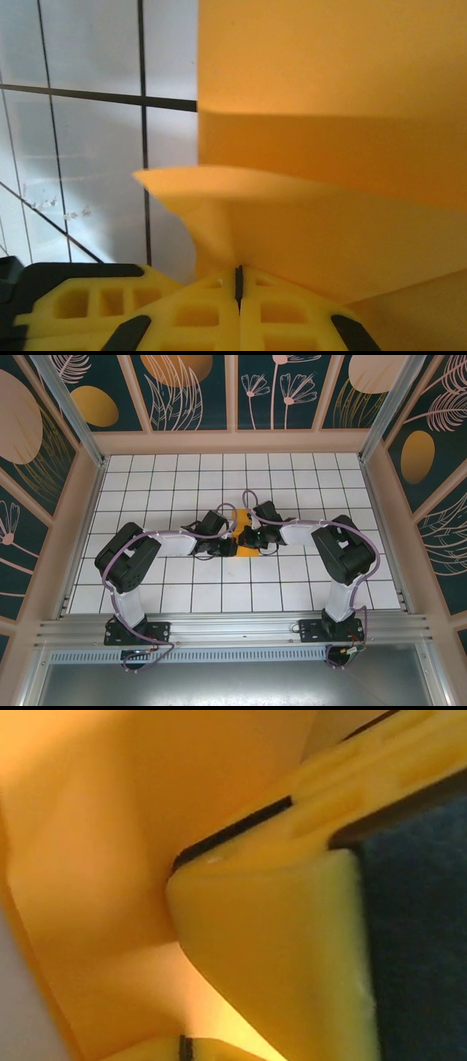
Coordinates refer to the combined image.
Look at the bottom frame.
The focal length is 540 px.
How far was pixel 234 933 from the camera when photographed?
0.069m

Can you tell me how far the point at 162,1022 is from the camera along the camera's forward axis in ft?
0.306

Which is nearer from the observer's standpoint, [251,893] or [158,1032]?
[251,893]

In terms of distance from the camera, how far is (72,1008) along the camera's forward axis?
8.4 centimetres

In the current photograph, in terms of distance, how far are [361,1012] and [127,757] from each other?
0.174ft

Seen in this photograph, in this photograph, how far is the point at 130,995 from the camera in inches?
3.51

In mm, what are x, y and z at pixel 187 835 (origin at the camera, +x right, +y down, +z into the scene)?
(-8, -9, 92)

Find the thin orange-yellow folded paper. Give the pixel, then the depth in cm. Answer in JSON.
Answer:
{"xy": [125, 784], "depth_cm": 8.5}

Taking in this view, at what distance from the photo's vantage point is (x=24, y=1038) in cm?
8.1

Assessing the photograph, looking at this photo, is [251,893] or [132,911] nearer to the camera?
[251,893]

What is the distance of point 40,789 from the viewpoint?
78 millimetres

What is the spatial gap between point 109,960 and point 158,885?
1.5 centimetres

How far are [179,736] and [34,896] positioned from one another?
3.6cm

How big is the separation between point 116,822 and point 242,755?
2.8 centimetres

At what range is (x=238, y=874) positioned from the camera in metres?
0.063

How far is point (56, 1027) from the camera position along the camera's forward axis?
0.084 m

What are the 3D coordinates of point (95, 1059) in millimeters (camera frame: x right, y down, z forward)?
(-23, 28, 87)

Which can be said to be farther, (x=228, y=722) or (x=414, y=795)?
(x=228, y=722)
